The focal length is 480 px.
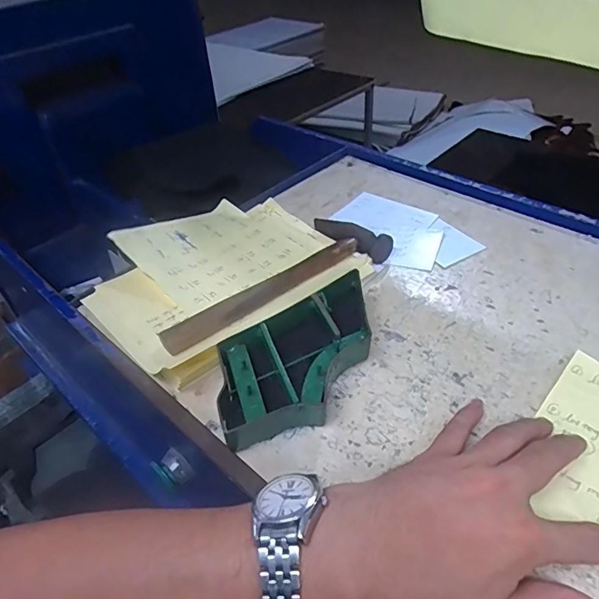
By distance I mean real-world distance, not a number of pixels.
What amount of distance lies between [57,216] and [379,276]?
53.6 centimetres

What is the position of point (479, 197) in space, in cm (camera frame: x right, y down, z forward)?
(22.1, -12.6, 58.7)

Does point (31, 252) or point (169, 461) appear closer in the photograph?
point (169, 461)

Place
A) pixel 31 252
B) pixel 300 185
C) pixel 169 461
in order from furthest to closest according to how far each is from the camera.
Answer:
1. pixel 31 252
2. pixel 300 185
3. pixel 169 461

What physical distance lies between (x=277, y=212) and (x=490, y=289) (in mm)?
253

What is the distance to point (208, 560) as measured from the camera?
24.1cm

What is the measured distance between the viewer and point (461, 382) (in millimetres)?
378

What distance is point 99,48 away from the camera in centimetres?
73.6

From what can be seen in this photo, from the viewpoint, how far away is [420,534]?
0.240 meters

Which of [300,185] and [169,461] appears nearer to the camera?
[169,461]

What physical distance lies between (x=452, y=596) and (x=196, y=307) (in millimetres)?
307

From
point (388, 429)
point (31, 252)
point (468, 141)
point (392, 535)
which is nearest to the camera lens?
point (392, 535)

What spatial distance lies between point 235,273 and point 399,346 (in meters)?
0.182

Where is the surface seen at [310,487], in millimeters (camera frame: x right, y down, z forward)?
(6, 104, 263)

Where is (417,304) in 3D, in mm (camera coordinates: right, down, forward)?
(111, 5, 449)

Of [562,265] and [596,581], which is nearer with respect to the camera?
[596,581]

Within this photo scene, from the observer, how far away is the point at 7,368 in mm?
1473

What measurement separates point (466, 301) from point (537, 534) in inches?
9.37

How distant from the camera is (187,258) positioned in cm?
49.4

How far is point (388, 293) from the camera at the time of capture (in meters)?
0.467

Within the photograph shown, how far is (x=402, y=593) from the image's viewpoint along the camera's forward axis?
0.233 meters

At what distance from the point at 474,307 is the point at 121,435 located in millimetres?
443

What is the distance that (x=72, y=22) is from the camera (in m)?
0.678
